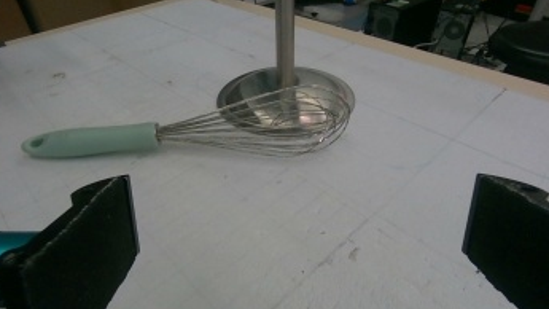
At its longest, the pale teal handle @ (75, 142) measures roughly 0.119 meters.
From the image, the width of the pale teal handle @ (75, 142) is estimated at 0.022 meters.
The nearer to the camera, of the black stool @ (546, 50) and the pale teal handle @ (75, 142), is the pale teal handle.
